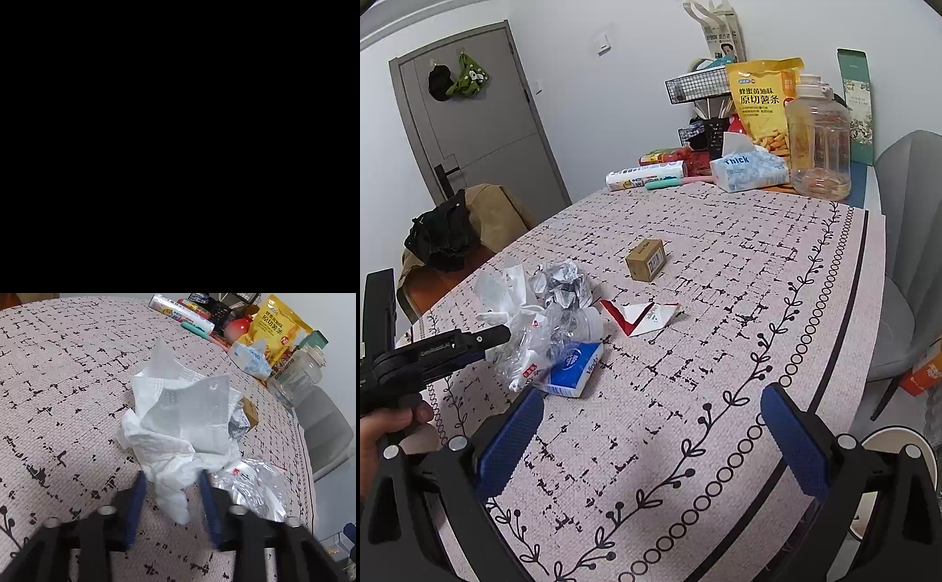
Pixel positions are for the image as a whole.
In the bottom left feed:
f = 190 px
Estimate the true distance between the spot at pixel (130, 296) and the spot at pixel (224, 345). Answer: I'd say 33.1 in.
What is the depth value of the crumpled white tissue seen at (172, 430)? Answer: Somewhere near 4.8 in.
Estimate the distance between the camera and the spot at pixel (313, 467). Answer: Approximately 23.9 in.
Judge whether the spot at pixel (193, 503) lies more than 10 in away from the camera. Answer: no
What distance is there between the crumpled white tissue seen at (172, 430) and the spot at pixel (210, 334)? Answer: Around 19.0 in.
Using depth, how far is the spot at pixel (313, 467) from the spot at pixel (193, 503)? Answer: Looks like 27.8 in.
